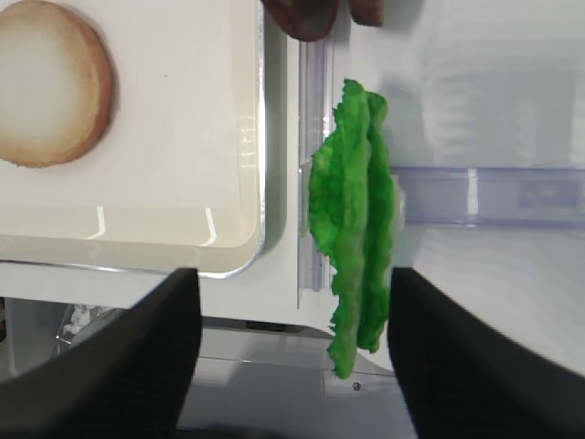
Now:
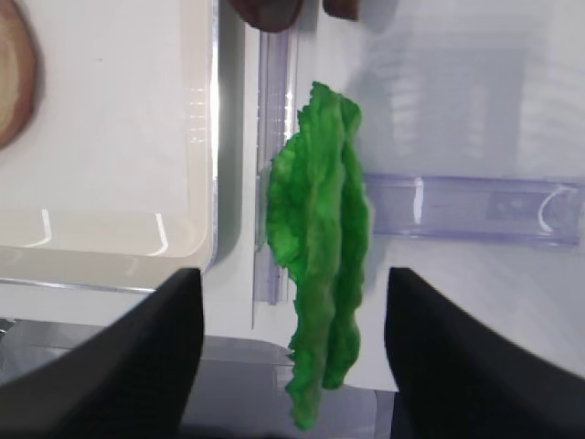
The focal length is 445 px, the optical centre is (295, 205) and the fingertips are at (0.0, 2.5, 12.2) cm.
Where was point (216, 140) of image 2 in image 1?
[263, 138]
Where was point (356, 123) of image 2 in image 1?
[382, 111]
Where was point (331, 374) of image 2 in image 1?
[366, 332]
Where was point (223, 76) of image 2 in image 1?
[268, 85]
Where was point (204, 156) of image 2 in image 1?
[253, 154]
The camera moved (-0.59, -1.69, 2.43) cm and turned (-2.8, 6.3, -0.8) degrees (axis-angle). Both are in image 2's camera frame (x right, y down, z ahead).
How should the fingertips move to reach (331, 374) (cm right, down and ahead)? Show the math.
In image 1: (366, 332)
Lens distortion: small
With the camera's turn undone = (366, 332) rotated by (2.8, -6.3, 0.8) degrees = (314, 308)
Shift in y = 308 - 374 = -66 px
Pixels from centre = 308 - 205 = 103 px
Depth = (focal length * move down - pixels from centre * move ahead) / shift = (445 * (-1.69) - 103 * 2.43) / (-66) = (-752.05 - 250.29) / (-66) = -1002.34 / (-66) = 15.2 cm
Right of the camera = (x - centre x) * depth / focal length = (331 - 295) * 15.2 / 445 = 1.2 cm
Down from the camera = (y - centre y) * depth / focal length = (374 - 205) * 15.2 / 445 = 5.8 cm
From the fingertips = (right, down, depth) - fingertips = (1.2, 5.8, 15.2) - (0.0, 2.5, 12.2) = (1.2, 3.3, 3.0) cm
If I closed now, would that point be between the fingertips? no
